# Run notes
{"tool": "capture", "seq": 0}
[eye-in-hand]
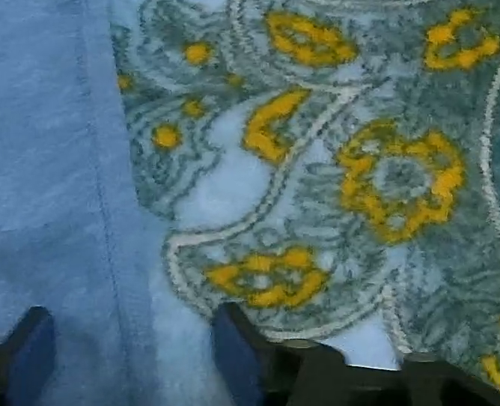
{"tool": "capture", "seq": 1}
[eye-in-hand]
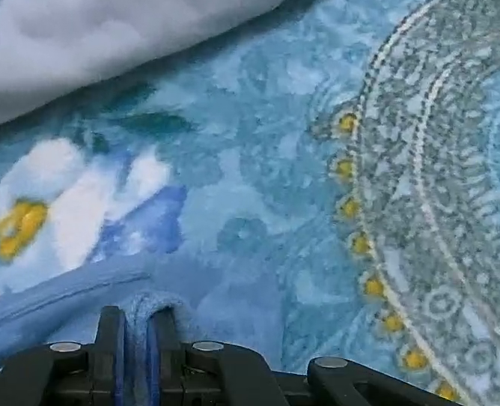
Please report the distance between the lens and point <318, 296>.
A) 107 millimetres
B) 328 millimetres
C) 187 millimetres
C) 187 millimetres
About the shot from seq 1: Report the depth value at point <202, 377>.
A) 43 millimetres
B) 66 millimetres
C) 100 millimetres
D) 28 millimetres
C) 100 millimetres
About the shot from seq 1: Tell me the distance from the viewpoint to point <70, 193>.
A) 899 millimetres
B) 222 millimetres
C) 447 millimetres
B) 222 millimetres
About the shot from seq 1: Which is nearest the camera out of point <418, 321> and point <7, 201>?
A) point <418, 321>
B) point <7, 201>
A) point <418, 321>
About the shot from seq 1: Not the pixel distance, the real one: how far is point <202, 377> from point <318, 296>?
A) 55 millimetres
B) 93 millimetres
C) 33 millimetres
B) 93 millimetres
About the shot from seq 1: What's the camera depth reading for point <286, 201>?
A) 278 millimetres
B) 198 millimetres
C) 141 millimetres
B) 198 millimetres
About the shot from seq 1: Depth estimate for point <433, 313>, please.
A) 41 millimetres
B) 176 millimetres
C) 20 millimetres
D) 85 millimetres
B) 176 millimetres
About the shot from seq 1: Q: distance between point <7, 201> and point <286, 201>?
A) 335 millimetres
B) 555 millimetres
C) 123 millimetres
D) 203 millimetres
C) 123 millimetres
